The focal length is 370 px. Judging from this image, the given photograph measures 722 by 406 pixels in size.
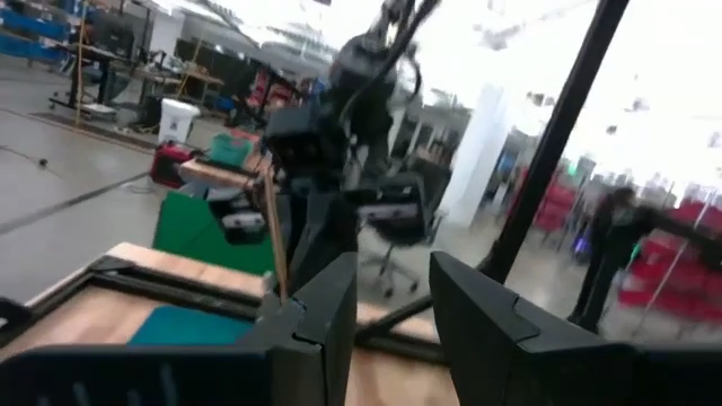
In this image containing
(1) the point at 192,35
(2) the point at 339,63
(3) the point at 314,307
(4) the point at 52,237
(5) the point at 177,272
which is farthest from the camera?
(1) the point at 192,35

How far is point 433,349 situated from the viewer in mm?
793

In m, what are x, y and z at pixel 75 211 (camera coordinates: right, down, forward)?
(-2.183, 0.042, 2.736)

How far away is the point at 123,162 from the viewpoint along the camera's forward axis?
4.13 m

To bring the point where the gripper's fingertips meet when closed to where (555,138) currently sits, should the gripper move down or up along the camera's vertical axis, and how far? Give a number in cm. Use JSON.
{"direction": "up", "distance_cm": 14.1}

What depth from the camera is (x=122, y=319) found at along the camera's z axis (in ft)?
1.97

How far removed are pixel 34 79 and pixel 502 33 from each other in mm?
6756

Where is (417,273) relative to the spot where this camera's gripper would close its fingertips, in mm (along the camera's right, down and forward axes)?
(523, 640, 3461)

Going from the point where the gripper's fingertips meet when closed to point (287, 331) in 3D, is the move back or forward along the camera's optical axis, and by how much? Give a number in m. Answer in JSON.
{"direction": "back", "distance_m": 0.048}

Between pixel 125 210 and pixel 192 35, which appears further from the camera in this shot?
pixel 192 35

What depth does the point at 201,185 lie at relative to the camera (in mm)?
1671

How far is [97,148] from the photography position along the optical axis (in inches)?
169.32

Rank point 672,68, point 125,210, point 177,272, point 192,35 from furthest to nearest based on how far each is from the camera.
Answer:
1. point 192,35
2. point 672,68
3. point 125,210
4. point 177,272

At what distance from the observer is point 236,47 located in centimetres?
492.7

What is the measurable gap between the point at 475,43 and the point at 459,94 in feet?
2.14

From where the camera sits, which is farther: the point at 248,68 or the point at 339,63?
the point at 248,68

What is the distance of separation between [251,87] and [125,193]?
2.28 m

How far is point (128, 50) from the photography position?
15.722 ft

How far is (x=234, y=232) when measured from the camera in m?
0.34

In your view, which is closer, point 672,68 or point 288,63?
point 672,68

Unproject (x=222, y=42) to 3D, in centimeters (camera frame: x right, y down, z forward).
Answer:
(-190.3, -221.7, 491.4)

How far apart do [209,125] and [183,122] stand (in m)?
0.44

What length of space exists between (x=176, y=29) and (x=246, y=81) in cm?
114.5

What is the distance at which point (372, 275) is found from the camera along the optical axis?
10.404ft

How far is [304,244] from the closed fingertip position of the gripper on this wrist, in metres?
0.17

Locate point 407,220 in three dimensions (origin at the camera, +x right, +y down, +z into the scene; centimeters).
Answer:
(3.6, 1.2, 30.0)

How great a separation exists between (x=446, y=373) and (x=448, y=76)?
15.292ft
